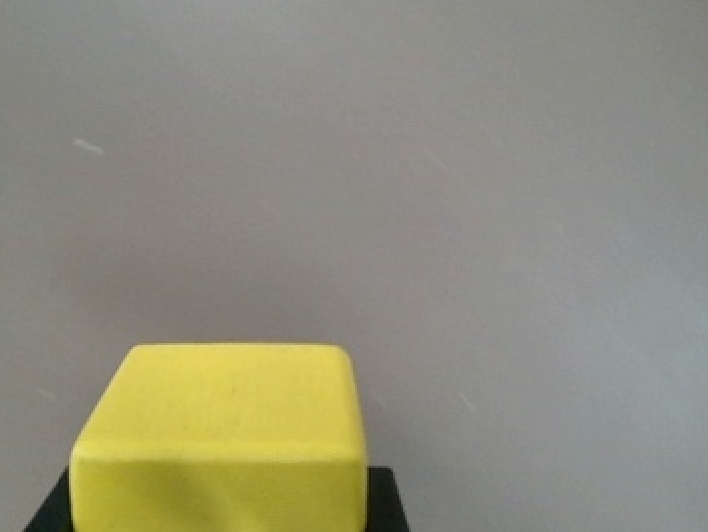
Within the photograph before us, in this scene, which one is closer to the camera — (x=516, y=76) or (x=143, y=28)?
(x=143, y=28)

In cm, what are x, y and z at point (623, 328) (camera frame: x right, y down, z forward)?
(15.8, 3.6, 47.0)

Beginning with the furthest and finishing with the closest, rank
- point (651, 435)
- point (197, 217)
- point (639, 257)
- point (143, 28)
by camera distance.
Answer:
point (651, 435), point (639, 257), point (197, 217), point (143, 28)

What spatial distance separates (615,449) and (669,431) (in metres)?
0.034

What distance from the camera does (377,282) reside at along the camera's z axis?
0.445m

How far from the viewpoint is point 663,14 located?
0.428 meters

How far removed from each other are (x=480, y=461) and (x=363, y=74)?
24.3cm

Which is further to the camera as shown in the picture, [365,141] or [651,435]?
[651,435]

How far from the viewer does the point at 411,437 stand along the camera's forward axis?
1.548 feet

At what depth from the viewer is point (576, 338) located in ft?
1.537

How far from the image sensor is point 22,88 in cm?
39.5

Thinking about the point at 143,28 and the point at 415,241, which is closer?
the point at 143,28

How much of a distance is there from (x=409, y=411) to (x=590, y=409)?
11.0 cm

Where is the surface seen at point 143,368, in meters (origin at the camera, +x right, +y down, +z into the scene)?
(-0.047, 0.023, 0.168)

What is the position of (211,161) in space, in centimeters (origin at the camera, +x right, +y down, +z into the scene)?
(-7.9, -5.8, 41.7)

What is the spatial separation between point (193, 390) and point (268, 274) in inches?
10.97

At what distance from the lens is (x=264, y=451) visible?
0.137m

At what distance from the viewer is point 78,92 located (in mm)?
399

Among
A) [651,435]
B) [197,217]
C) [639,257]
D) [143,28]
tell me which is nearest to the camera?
[143,28]

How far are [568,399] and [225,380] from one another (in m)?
0.353

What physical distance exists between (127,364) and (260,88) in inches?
10.53

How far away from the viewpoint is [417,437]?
1.549ft

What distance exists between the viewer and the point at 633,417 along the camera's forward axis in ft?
1.594
